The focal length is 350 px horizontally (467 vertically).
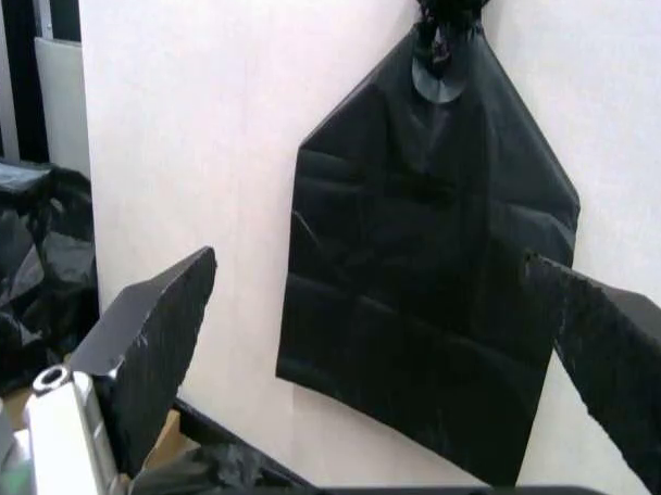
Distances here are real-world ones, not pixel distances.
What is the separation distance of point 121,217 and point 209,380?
27.2cm

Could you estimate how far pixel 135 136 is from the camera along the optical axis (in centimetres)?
58.2

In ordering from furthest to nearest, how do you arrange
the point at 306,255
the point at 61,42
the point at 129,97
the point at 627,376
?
1. the point at 61,42
2. the point at 129,97
3. the point at 306,255
4. the point at 627,376

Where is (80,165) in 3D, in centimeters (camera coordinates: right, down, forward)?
(-63.2, -15.6, 88.6)

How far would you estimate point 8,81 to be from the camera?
2.832ft

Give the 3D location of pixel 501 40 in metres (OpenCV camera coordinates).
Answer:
(0.169, -0.154, 0.350)

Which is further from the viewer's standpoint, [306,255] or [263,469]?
[263,469]

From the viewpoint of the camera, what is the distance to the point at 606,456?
36.7cm

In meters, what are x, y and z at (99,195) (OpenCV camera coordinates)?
(-0.428, -0.072, 0.648)

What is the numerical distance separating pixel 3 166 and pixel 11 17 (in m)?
0.41

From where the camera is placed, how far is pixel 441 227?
0.39 metres

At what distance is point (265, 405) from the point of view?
0.56 metres

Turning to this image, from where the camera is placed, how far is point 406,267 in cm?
40.8

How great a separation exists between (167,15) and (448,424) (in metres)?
0.56

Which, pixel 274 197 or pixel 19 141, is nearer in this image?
pixel 274 197

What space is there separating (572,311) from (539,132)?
0.975 ft

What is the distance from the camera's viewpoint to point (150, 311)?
3.38 inches

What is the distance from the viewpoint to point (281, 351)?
0.49m

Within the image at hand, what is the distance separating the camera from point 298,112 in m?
0.45

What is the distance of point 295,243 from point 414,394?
203mm

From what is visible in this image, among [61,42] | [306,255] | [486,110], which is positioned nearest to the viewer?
[486,110]

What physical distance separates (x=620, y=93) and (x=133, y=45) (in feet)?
2.07

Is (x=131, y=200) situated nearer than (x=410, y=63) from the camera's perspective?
No
